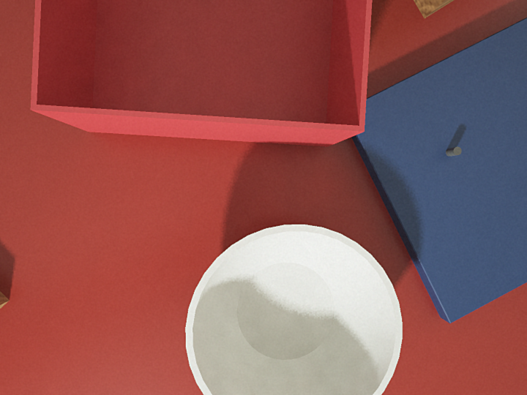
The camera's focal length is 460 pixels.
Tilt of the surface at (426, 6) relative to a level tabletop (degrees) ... 90
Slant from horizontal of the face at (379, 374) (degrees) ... 82
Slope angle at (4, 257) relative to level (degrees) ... 0
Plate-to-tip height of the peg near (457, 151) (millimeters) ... 8
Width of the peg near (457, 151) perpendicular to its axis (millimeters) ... 4
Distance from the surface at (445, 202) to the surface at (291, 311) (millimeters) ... 97
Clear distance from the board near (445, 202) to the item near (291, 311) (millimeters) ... 31
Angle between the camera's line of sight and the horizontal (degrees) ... 86
